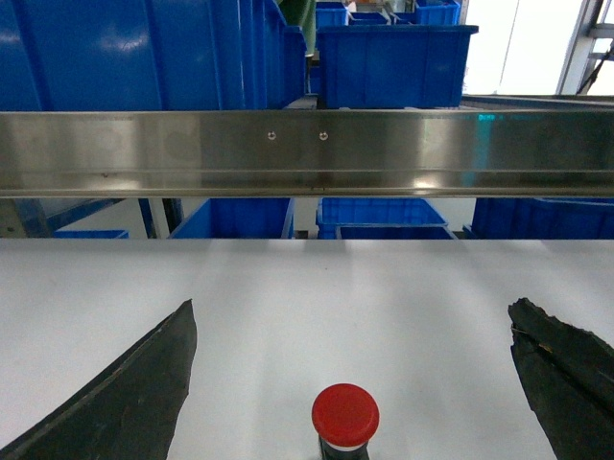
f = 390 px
How far apart are point column 139, row 45 and the red button at column 346, row 422 in real space, point to point?

40.6 cm.

please estimate depth for point column 139, row 45

39.6 cm.

The red button at column 346, row 422 is it farther from camera than point column 226, row 319?

No.

Is it more than 20 cm from the camera to point column 396, row 298?

Yes.

